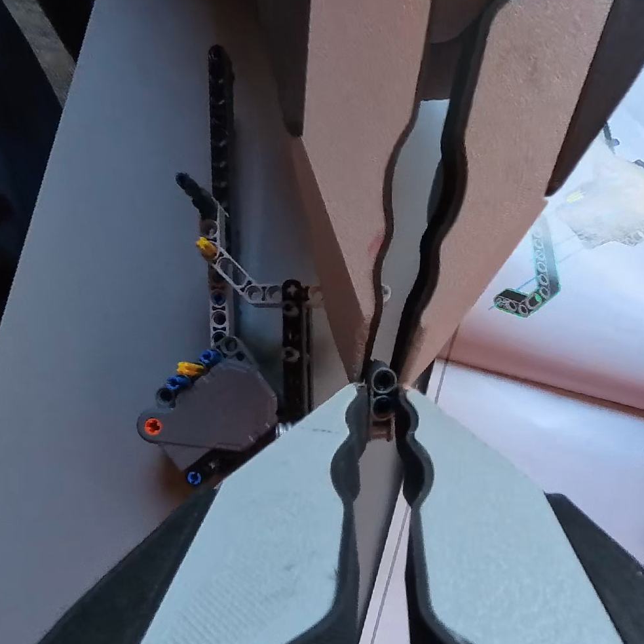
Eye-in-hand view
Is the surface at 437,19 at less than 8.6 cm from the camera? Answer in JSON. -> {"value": false}
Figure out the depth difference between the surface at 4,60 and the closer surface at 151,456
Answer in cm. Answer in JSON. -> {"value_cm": 8.8}
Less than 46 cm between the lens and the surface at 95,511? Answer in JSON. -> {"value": true}
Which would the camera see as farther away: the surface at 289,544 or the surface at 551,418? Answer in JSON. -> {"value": "surface at 551,418"}
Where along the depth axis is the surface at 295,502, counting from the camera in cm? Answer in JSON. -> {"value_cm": 8.9}
